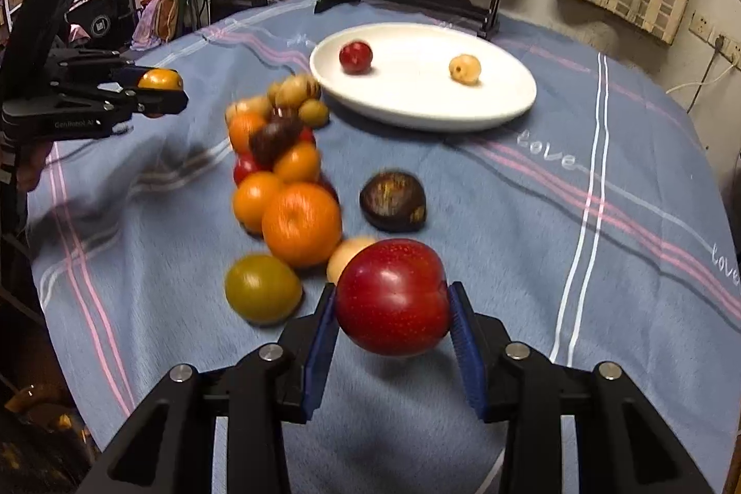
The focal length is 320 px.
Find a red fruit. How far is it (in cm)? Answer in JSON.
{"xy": [393, 301], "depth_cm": 9.2}
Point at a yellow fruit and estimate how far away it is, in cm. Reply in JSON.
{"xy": [263, 289], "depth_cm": 14.3}
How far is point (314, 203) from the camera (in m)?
0.16
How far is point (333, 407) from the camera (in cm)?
13.5
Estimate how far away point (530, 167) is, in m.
0.27
